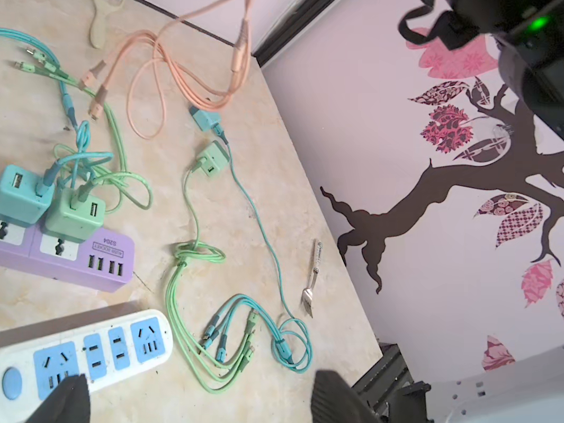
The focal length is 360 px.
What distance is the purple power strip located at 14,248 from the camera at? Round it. 26 centimeters
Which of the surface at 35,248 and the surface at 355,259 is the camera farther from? The surface at 355,259
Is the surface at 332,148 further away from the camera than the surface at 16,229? Yes
